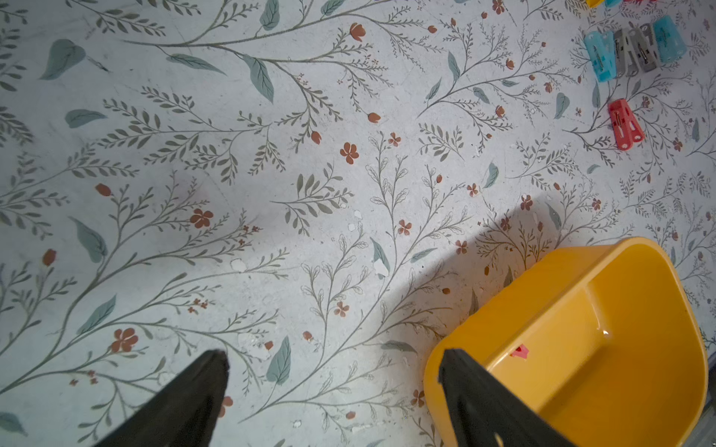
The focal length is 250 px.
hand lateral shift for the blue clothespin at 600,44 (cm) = right 30.9
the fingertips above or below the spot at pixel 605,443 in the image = above
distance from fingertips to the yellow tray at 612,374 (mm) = 342
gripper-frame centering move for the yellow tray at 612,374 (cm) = right 28.1; down 16.5
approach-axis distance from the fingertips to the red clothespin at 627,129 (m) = 0.260
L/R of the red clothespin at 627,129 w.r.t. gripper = right
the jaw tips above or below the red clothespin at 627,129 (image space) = below
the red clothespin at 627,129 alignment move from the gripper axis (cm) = right 34.8; up 4.3
